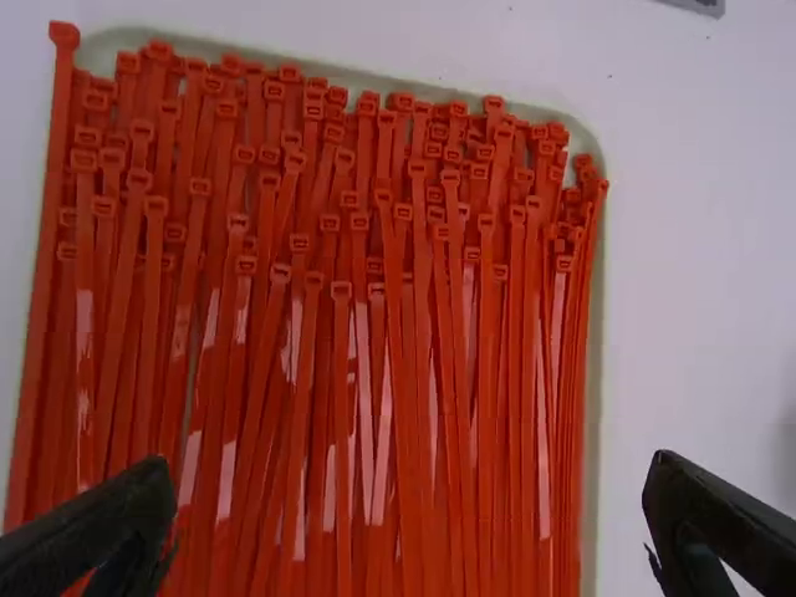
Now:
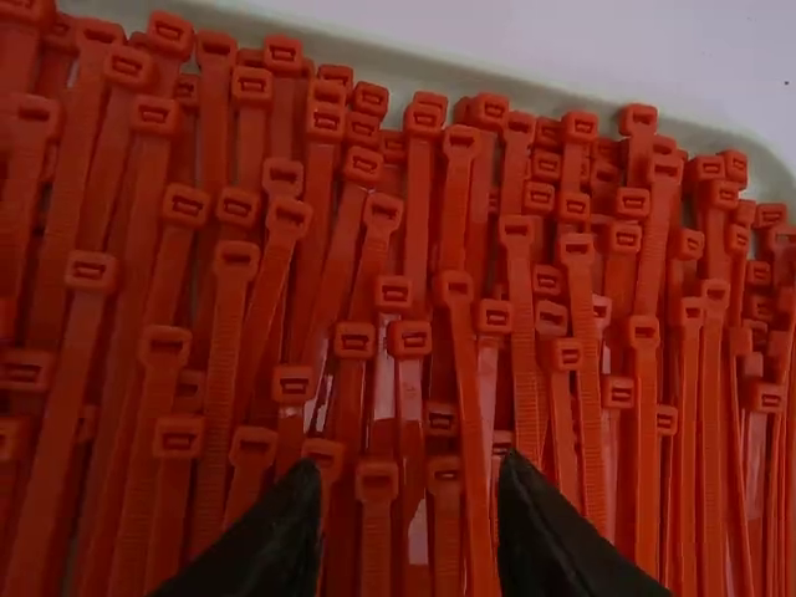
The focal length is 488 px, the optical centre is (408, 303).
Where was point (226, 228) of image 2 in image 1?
[263, 165]
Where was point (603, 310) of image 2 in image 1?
[465, 210]
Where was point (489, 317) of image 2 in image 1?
[399, 212]
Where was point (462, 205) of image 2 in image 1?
[387, 154]
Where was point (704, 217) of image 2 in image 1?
[536, 161]
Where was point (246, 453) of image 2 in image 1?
[277, 275]
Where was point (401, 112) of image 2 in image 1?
[354, 103]
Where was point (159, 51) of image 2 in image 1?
[226, 74]
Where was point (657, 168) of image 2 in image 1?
[499, 133]
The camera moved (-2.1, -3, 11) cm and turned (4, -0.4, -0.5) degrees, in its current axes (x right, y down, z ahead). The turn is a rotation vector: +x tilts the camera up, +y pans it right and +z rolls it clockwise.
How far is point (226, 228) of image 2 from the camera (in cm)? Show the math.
In image 1: (263, 165)
Lens distortion: small
Corrected for the turn = (263, 165) rotated by (-4, 0.4, 0.5) degrees = (270, 200)
Shift in x = 270 - 226 = 44 px
Pixels from centre = 270 - 408 = -138 px
Depth = (focal length * move right - pixels from centre * move ahead) / shift = (488 * (-2.1) - (-138) * 11) / 44 = (-1024.8 - (-1518)) / 44 = 493.2 / 44 = 11.2 cm
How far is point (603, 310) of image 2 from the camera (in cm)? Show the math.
In image 1: (465, 210)
Lens distortion: small
Corrected for the turn = (465, 210) rotated by (-4, 0.4, 0.5) degrees = (468, 245)
Shift in x = 468 - 603 = -135 px
Pixels from centre = 468 - 408 = 60 px
Depth = (focal length * move right - pixels from centre * move ahead) / shift = (488 * (-2.1) - 60 * 11) / (-135) = (-1024.8 - 660) / (-135) = -1684.8 / (-135) = 12.5 cm
